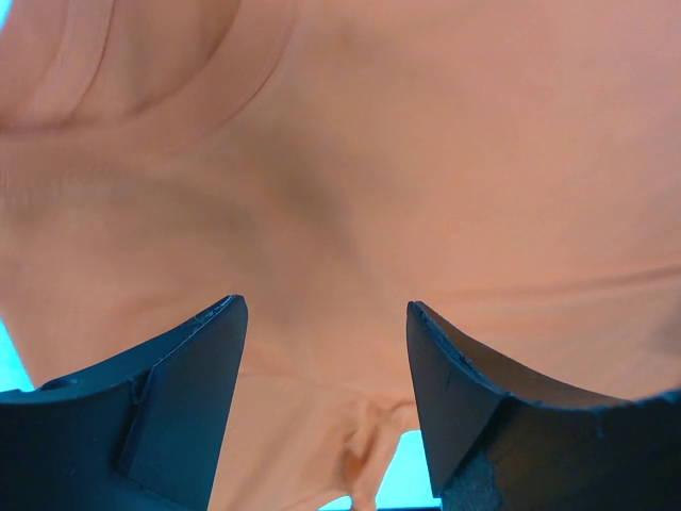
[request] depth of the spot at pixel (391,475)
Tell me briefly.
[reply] The spot at pixel (391,475) sits about 331 millimetres away.
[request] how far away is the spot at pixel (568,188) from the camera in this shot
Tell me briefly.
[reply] 241 millimetres or so.
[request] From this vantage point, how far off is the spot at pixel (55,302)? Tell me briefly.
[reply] It's about 179 millimetres away.
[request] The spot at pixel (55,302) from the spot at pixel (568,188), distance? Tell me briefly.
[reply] Roughly 270 millimetres in a straight line.
